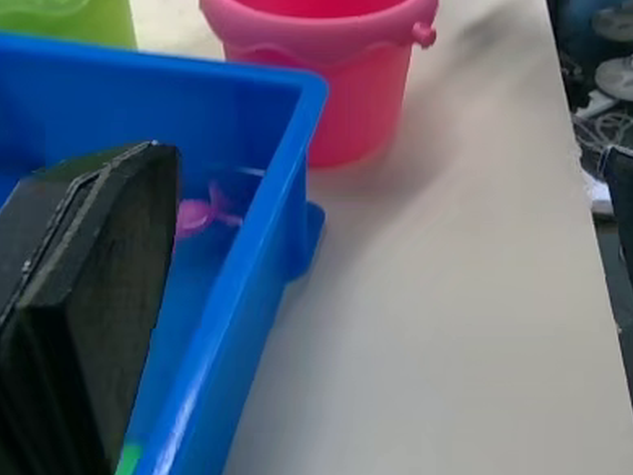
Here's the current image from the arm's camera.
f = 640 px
Need depth of the spot at (106, 238) from the camera.
a: 106 millimeters
b: 67 millimeters
b

Compare the depth of the spot at (57, 244) and the spot at (378, 358). Which is farther?
a: the spot at (57, 244)
b: the spot at (378, 358)
b

From the camera's point of view, is the spot at (202, 200) or the spot at (161, 222) farther away?
a: the spot at (202, 200)
b: the spot at (161, 222)
a

Give the 3D distance separating the spot at (202, 200) and the spot at (161, 222).
a: 359 millimeters
b: 542 millimeters
c: 819 millimeters
d: 238 millimeters
d

the depth at the spot at (82, 21)?
a: 563 millimeters
b: 324 millimeters
b

At what distance from the camera does the spot at (518, 135) appear?
a: 195 millimeters
b: 372 millimeters
b

how far between the spot at (378, 358) and the spot at (57, 244)
a: 2277 millimeters
b: 485 millimeters
c: 1051 millimeters
d: 224 millimeters
d

